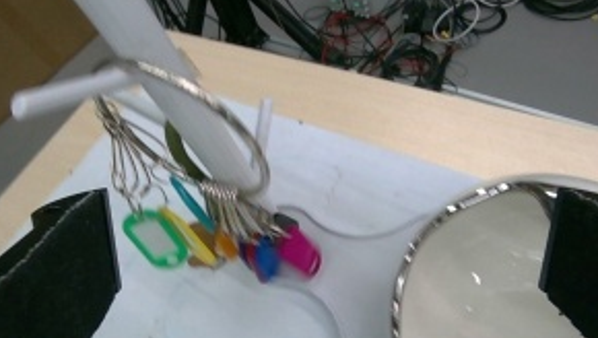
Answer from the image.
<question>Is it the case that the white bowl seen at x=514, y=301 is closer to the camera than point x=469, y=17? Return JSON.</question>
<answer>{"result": true}</answer>
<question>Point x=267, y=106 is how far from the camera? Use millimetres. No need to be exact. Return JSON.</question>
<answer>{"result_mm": 260}</answer>
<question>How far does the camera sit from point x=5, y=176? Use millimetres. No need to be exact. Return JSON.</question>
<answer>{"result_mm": 1436}</answer>
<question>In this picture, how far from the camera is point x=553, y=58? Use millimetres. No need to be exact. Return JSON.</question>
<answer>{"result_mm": 1175}</answer>
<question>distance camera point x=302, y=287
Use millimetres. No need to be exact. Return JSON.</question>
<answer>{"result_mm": 297}</answer>
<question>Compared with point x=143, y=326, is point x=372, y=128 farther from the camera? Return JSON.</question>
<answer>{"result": true}</answer>
